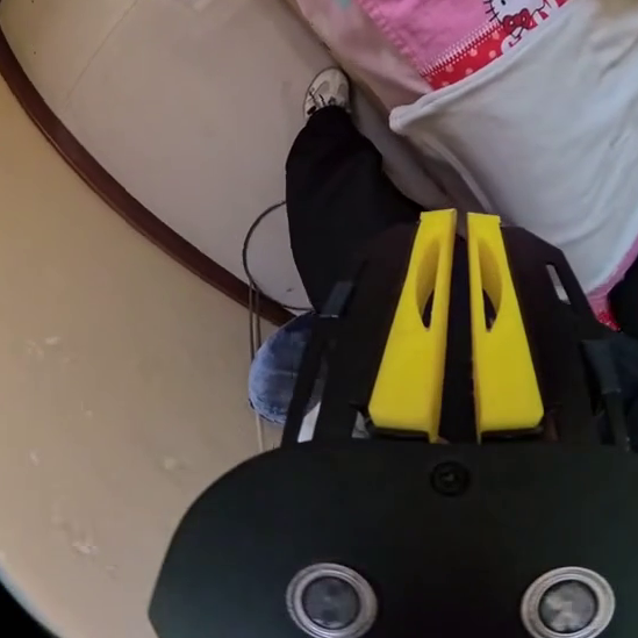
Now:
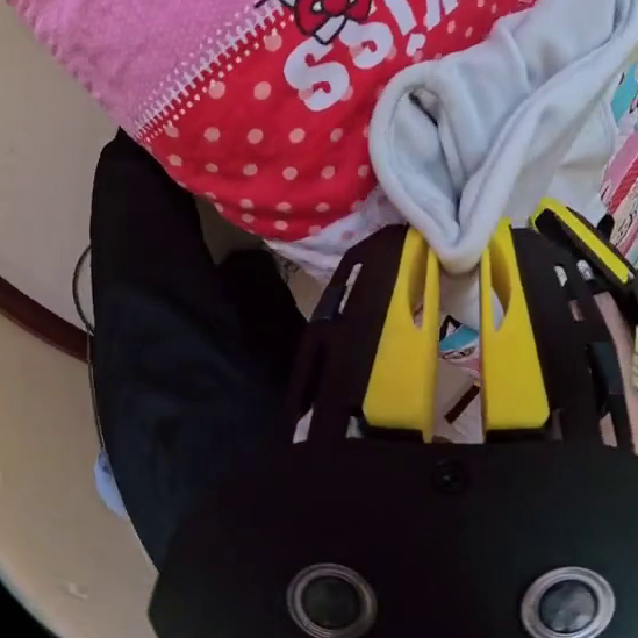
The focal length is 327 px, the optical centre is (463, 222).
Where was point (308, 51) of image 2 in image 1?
[507, 40]
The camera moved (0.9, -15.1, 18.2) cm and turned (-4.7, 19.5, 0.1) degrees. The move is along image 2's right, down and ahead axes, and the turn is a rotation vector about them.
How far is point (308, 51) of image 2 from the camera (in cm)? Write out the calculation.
Match in image 1: (507, 40)
Lens distortion: too large to triangulate
Estimated depth ≈ 12.8 cm
